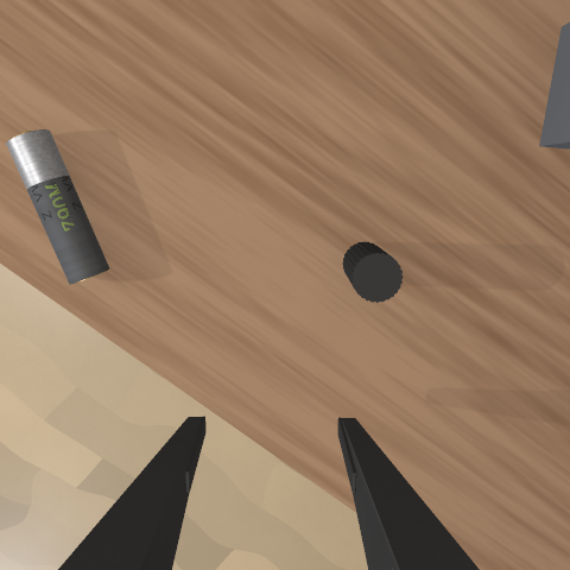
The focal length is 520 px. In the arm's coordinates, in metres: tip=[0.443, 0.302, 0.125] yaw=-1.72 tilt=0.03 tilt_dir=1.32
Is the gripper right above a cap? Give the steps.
Cap: pixel (372, 272)
Spot straight below the gripper: (275, 377)
Gap right in the image ≈ 0.029 m
Gap up in the image ≈ 0.046 m
Image right, in the arm's axes = (cos(yaw), sin(yaw)) = (cos(-1.72), sin(-1.72)) = (-0.149, -0.989)
Image up, in the arm's axes = (-sin(yaw), cos(yaw)) = (0.989, -0.149)
Move = gap right × image right + gap up × image up = 0.029 × (-0.149, -0.989) + 0.046 × (0.989, -0.149) = (0.041, -0.036) m
Target = tip + move = (0.443, 0.302) + (0.041, -0.036) = (0.484, 0.266) m
Distance to move = √(0.041² + (-0.036)²) = 0.055 m
Lined up (within 0.02 m)? 0.055 ≥ 0.02, so no
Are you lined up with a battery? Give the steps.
Battery: pixel (57, 204)
Spot straight below the gripper: (275, 377)
Gap right in the image ≈ -0.072 m
Gap up in the image ≈ 0.063 m
Image right, in the arm's axes = (cos(yaw), sin(yaw)) = (cos(-1.72), sin(-1.72)) = (-0.149, -0.989)
Image up, in the arm's axes = (-sin(yaw), cos(yaw)) = (0.989, -0.149)
Move = gap right × image right + gap up × image up = -0.072 × (-0.149, -0.989) + 0.063 × (0.989, -0.149) = (0.073, 0.062) m
Target = tip + move = (0.443, 0.302) + (0.073, 0.062) = (0.516, 0.364) m
Distance to move = √(0.073² + 0.062²) = 0.096 m
Lined up (within 0.02 m)? 0.096 ≥ 0.02, so no
